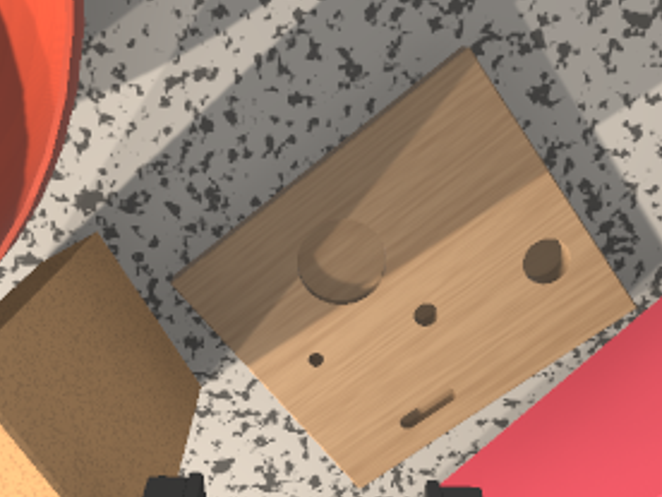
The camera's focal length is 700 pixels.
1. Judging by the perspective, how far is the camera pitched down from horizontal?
73 deg
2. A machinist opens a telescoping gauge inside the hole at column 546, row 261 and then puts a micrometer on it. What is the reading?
1.2 cm
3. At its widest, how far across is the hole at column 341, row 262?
2.3 cm
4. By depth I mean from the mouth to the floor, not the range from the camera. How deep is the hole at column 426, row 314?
0.5 cm
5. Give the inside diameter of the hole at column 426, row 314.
0.6 cm
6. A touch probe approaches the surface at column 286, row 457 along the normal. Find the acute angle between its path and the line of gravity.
0 deg
